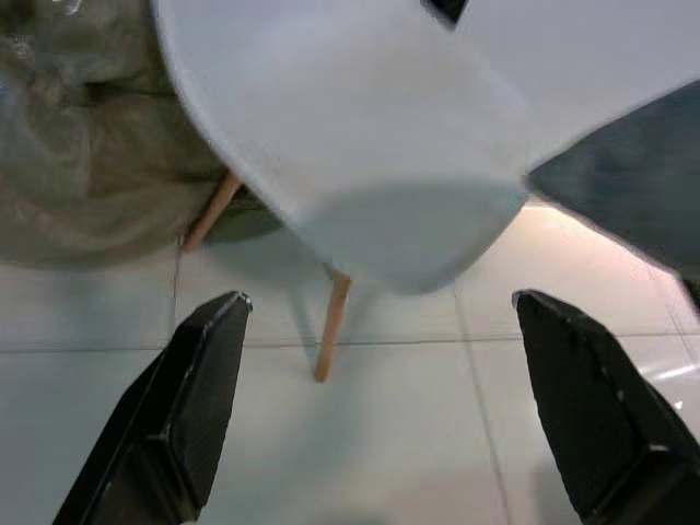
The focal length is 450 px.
[request] farther from camera: pixel (511, 214) or pixel (137, 327)?
[reply] pixel (137, 327)
[request] farther from camera: pixel (287, 299) or pixel (172, 410)?
[reply] pixel (287, 299)
[request] farther from camera: pixel (395, 411) or pixel (111, 24)?
[reply] pixel (395, 411)
[request] Tell me the distance between pixel (511, 214) and pixel (111, 24). (Unit: cm) Leave out the unit.
[reply] 47.8
